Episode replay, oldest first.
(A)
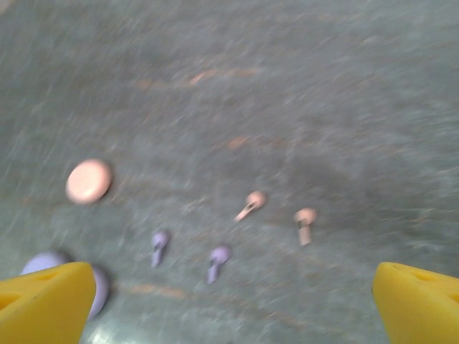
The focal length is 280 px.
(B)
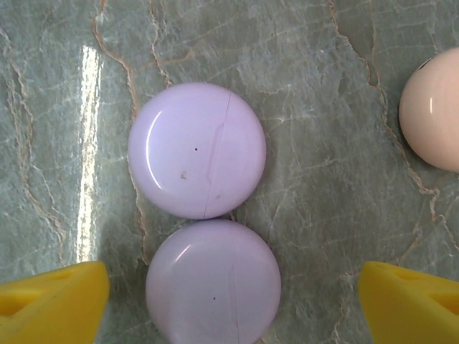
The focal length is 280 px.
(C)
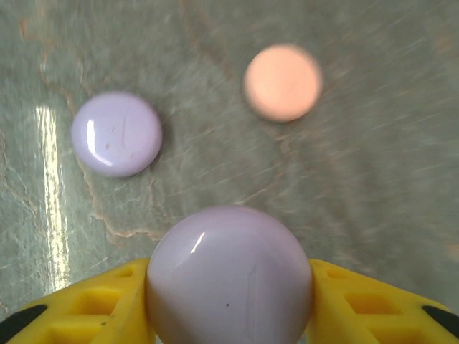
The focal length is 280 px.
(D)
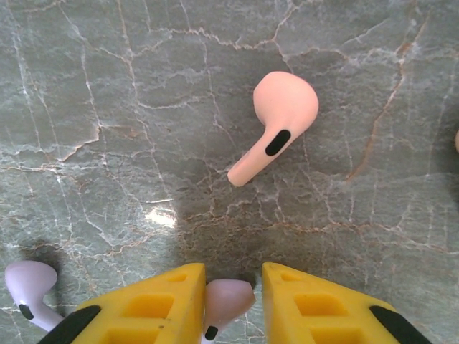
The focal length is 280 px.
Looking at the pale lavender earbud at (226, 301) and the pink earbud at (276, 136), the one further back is the pale lavender earbud.
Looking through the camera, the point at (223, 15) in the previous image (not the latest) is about 19.7cm away.
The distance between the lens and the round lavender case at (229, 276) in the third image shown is 7.5cm.
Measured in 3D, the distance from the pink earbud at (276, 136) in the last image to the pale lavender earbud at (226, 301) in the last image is 5.4cm.
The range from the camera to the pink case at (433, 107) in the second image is 10.4cm.
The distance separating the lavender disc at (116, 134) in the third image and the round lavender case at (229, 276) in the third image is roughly 11.4cm.
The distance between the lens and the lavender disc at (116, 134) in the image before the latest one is 15.6cm.
